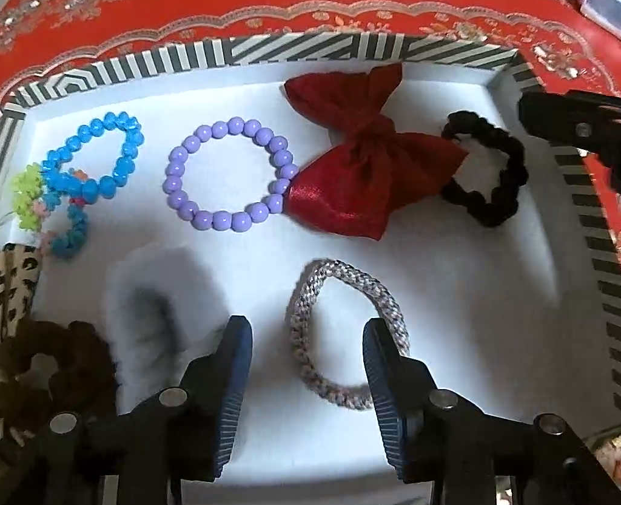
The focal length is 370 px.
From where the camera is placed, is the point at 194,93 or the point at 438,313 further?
the point at 194,93

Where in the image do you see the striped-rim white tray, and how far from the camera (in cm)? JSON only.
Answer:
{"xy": [341, 50], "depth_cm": 18.8}

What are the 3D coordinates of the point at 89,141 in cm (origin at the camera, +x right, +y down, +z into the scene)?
(-13.3, -6.6, 19.0)

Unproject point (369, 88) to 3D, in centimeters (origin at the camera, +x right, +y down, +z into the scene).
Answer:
(3.1, -8.7, 18.4)

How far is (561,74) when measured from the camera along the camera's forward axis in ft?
0.783

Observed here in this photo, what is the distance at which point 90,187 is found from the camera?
0.165 meters

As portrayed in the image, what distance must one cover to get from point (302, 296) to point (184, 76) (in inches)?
5.60

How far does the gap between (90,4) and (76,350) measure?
0.322 m

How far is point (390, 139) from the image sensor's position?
17.2cm

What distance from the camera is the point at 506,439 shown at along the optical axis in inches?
2.65

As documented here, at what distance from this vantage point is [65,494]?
4.7cm

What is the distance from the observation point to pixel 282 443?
143mm

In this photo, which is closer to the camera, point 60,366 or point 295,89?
point 60,366

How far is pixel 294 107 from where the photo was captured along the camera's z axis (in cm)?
20.0

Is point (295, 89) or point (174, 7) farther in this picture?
point (174, 7)

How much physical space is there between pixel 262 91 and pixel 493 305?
0.172m

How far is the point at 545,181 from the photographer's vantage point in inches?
7.26

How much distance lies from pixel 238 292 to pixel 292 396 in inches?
2.04
